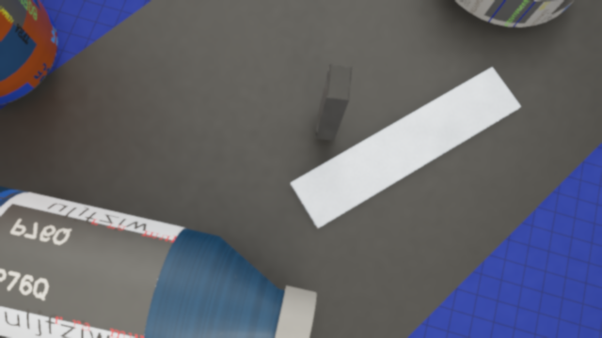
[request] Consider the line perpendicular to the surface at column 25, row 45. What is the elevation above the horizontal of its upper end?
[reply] 0 deg
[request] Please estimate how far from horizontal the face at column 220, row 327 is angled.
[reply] 32 deg
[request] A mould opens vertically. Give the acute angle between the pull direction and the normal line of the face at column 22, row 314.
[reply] 36 deg
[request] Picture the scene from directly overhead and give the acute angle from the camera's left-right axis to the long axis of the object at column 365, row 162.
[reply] 31 deg
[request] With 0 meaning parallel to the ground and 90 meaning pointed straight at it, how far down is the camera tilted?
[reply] 75 deg
